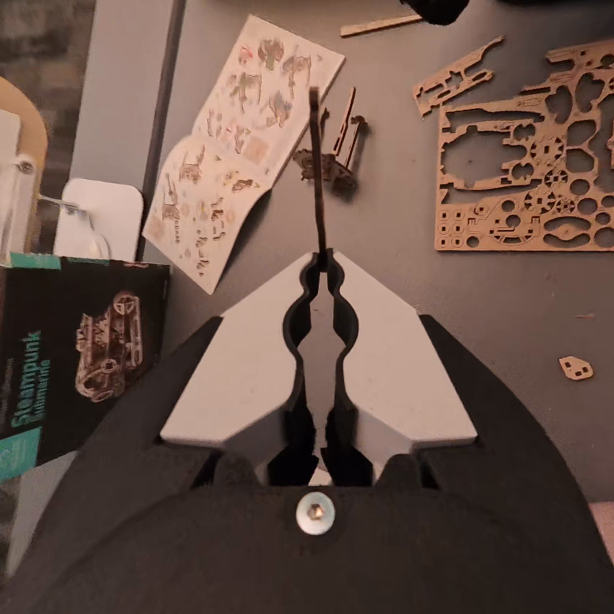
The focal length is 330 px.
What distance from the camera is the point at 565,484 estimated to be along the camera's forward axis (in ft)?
0.186

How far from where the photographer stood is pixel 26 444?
1.068 feet

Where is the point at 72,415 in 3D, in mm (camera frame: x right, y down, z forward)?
(-234, 107, 359)

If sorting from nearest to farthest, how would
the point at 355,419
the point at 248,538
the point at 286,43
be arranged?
1. the point at 248,538
2. the point at 355,419
3. the point at 286,43

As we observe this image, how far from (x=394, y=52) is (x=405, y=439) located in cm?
37.0

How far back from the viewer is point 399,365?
0.261ft

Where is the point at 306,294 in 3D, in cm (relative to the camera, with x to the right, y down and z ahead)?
(0.1, -0.5, 10.5)

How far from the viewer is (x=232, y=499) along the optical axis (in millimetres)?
55

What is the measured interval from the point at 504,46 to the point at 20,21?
2.641 metres

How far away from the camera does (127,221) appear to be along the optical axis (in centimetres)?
46.1

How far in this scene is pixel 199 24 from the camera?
0.399 metres

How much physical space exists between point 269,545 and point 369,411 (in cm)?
3.0

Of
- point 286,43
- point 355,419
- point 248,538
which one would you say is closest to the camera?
point 248,538

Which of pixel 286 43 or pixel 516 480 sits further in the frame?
pixel 286 43

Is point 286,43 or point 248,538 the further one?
point 286,43

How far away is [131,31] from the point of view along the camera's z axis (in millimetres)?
449

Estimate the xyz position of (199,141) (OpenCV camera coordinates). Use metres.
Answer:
(-0.130, -0.207, 0.403)

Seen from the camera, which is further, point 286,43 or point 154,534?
point 286,43

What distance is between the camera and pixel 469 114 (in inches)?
10.92

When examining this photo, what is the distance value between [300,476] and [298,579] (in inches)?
13.09

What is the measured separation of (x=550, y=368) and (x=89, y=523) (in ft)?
1.040

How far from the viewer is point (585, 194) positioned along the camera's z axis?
0.243 meters

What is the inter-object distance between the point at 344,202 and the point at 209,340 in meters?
0.278
